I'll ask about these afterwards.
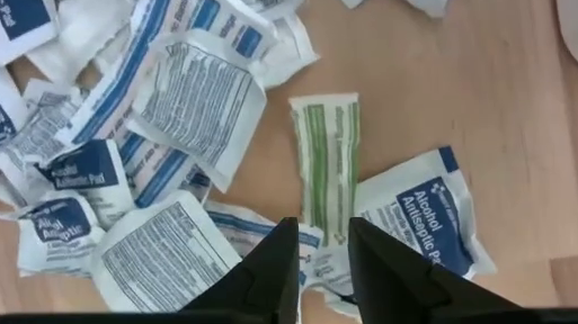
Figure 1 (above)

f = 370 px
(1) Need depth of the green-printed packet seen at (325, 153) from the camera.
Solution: 13.6 centimetres
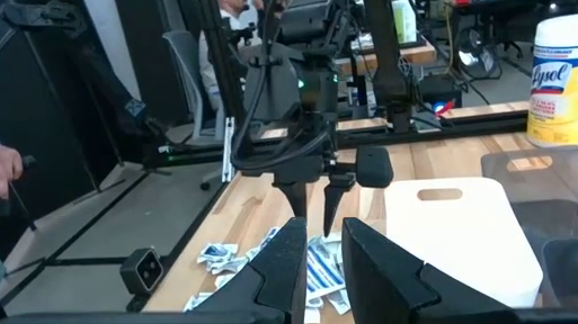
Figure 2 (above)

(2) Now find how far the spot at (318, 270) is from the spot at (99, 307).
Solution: 166.3 centimetres
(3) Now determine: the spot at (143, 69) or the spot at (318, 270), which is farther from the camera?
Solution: the spot at (143, 69)
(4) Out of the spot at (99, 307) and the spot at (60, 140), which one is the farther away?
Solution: the spot at (60, 140)
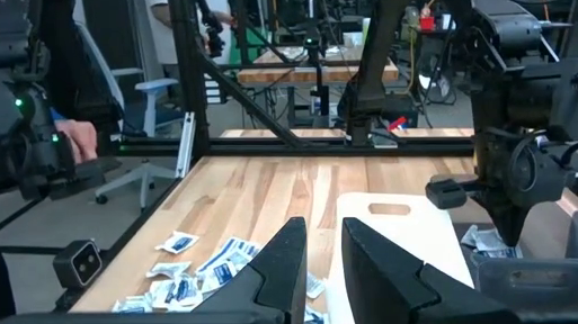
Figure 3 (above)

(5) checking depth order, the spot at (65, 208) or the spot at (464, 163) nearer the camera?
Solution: the spot at (464, 163)
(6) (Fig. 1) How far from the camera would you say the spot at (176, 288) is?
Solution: 13.8 centimetres
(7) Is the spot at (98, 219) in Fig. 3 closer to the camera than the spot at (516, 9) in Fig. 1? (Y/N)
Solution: N
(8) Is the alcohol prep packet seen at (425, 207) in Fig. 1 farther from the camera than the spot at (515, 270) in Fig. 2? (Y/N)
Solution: N
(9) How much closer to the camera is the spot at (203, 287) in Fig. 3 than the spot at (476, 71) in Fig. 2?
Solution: 314.8 centimetres
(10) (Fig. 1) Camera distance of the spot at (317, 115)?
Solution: 13.5 centimetres
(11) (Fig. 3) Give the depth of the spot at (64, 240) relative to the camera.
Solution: 214.7 centimetres
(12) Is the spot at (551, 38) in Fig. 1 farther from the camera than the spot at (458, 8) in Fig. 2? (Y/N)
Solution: N
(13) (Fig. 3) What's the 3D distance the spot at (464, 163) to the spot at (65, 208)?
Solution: 256.1 centimetres
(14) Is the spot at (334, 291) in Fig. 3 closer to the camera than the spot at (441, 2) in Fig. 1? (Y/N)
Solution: N
